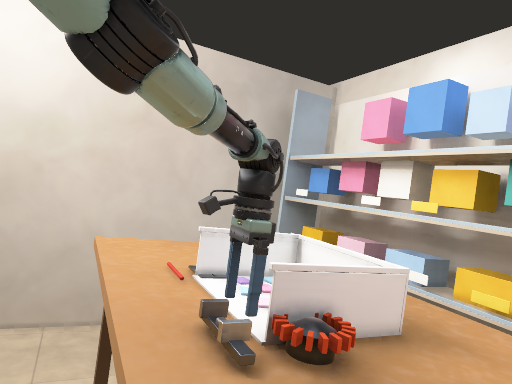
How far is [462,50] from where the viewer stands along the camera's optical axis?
7.272ft

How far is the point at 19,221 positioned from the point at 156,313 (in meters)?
2.004

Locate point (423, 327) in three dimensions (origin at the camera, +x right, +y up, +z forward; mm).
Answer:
(417, -337, 903)

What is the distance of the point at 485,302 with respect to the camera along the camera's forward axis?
1358 millimetres

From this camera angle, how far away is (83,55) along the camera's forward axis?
1.056ft

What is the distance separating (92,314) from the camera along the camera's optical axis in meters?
2.513

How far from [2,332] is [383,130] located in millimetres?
2630

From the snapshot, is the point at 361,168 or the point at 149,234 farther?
the point at 149,234

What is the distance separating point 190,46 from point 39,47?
241.2cm

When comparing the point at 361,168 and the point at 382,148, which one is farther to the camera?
the point at 382,148

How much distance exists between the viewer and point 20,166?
227.5 cm

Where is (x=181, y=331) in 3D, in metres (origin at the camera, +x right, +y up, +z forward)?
(-0.140, -0.263, 0.683)

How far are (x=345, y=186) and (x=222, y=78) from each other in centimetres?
129.2

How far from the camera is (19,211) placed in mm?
2288

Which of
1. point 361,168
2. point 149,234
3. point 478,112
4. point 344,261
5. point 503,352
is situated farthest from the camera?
point 149,234

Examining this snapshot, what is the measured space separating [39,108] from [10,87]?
0.190 meters

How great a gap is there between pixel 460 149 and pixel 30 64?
8.058 ft

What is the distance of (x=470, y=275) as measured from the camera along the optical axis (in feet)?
4.939

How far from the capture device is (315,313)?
0.714 m

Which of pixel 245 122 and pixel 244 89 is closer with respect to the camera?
pixel 245 122

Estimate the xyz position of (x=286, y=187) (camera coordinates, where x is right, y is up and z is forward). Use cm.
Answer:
(22.8, 3.4, 271.2)

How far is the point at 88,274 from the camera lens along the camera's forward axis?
248.6cm

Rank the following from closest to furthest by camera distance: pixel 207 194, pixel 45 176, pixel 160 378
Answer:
pixel 160 378, pixel 45 176, pixel 207 194
